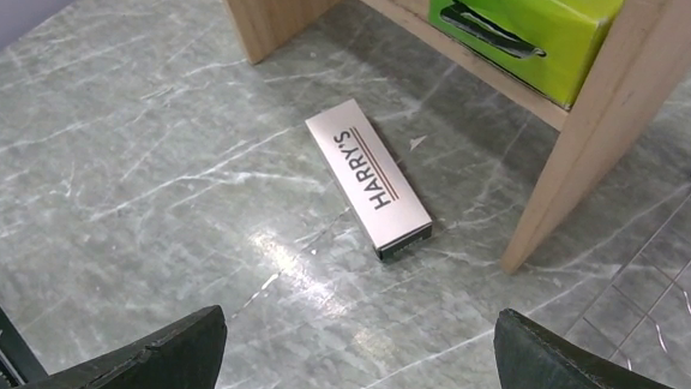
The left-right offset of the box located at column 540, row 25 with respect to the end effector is 8.2 cm to the right.
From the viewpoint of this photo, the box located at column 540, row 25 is 21.7 cm away.
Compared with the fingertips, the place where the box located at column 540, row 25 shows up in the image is higher.
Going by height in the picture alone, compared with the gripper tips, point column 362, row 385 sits lower.
